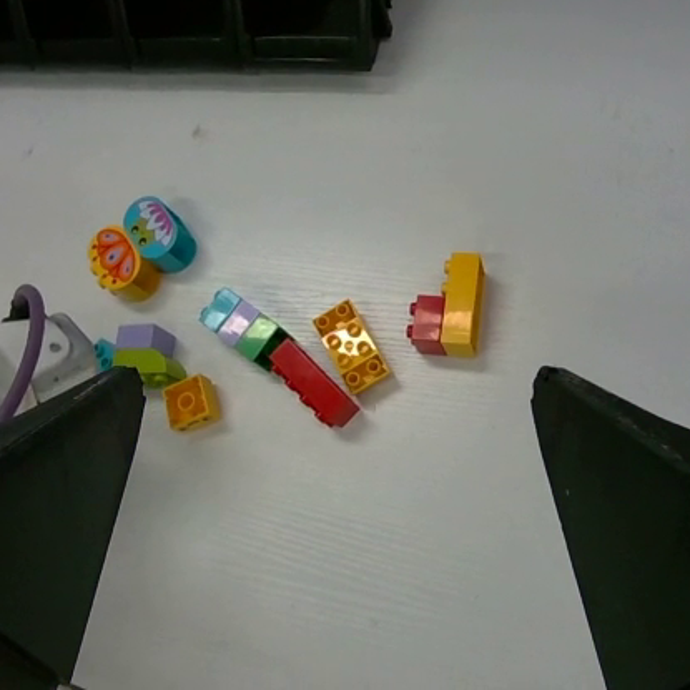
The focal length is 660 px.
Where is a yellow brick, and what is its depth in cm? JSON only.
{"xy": [463, 290], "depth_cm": 42.3}
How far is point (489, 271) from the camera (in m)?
0.46
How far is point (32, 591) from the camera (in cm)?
9.9
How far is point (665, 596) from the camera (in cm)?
8.7
